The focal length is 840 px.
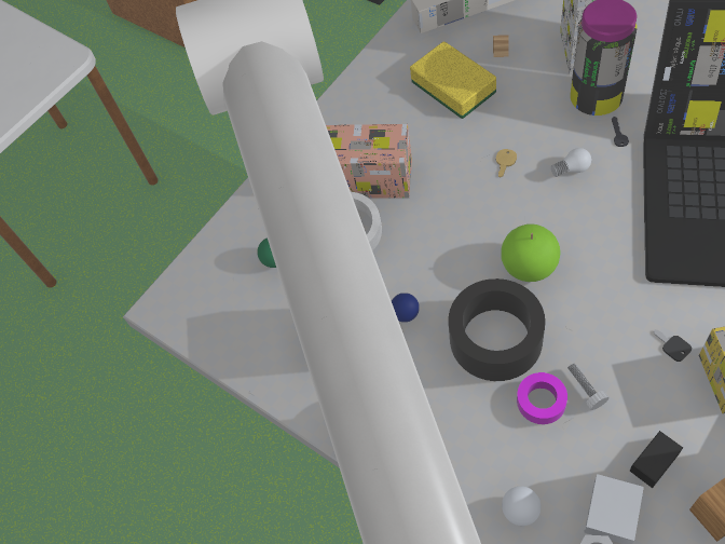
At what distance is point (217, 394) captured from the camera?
1.909 metres

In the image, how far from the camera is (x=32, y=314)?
6.841 feet

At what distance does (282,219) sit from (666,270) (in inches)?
27.40

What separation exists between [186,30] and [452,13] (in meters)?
0.855

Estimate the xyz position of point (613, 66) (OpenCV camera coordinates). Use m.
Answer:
(0.314, -0.258, 1.051)

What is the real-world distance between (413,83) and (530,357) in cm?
47.1

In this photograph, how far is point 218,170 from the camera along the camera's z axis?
2.248 m

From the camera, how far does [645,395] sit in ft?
3.049

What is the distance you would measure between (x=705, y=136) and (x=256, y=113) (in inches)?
31.67

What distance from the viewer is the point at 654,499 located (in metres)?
0.872

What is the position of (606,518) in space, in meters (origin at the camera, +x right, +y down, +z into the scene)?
(0.246, 0.249, 0.845)

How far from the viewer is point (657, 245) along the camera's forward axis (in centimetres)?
101.0

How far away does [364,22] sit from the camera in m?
2.465

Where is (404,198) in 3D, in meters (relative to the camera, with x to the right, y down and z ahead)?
(0.055, -0.098, 1.107)

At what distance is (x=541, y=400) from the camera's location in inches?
37.06

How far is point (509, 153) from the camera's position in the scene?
1.119 m
